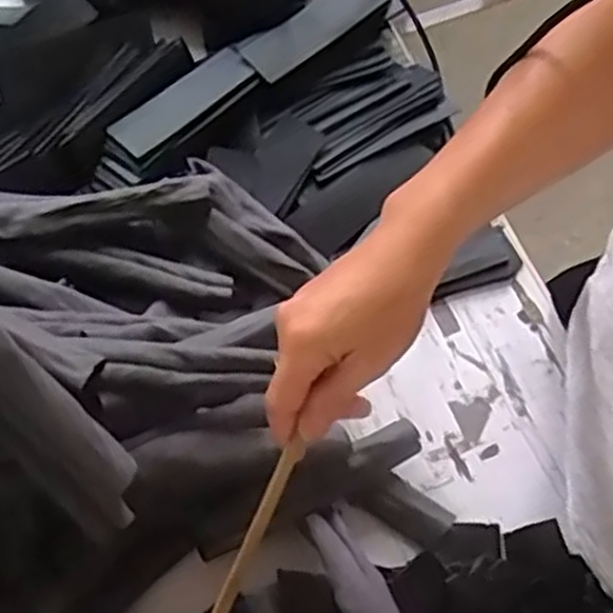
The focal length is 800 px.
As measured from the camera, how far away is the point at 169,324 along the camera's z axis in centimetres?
60.1

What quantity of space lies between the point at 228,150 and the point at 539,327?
318 mm

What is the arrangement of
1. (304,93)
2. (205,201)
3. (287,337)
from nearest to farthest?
1. (287,337)
2. (205,201)
3. (304,93)

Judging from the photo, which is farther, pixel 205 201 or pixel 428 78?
pixel 428 78

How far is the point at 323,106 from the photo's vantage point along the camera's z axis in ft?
2.523

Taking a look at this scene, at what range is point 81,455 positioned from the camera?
1.592 ft

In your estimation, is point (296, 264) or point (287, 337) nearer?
point (287, 337)

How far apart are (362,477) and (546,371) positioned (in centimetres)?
19.3

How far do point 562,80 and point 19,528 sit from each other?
43.0cm

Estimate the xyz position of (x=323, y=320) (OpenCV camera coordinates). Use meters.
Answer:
(0.008, 0.008, 0.434)

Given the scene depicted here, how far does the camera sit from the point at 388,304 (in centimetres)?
44.2

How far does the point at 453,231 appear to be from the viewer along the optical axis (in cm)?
44.8

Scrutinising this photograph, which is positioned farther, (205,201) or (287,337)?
(205,201)

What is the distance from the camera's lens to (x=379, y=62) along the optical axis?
79.5 cm

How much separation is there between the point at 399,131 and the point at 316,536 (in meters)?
0.386

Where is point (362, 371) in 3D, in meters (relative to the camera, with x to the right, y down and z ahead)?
(0.030, 0.037, 0.449)

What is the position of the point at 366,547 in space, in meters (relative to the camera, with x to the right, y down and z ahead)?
(0.044, 0.184, 0.607)

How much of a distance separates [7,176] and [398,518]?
1.438ft

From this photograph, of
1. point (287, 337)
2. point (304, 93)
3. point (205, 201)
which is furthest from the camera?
point (304, 93)

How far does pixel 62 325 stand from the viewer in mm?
556

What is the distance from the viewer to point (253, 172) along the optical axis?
0.739 meters

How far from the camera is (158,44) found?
2.498 feet

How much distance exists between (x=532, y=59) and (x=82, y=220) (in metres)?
0.361
